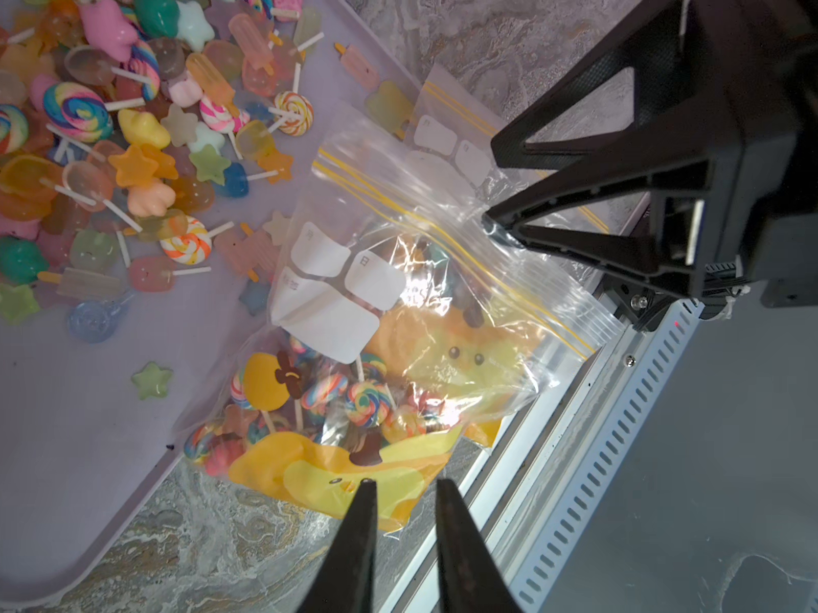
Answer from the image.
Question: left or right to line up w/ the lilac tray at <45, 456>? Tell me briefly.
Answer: Left, no doubt.

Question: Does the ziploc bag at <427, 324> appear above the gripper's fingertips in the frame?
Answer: Yes.

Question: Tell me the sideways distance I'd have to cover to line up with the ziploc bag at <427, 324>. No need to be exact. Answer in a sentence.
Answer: My estimate is 1cm to the right.

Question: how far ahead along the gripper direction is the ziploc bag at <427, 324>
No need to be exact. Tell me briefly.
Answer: Around 9cm to go.

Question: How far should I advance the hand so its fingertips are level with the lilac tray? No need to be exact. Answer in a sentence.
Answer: That'd be 8cm.

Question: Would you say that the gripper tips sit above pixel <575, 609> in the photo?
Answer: Yes.

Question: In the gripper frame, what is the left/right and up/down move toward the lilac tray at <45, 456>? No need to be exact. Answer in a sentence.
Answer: Shift 21cm to the left and 7cm down.

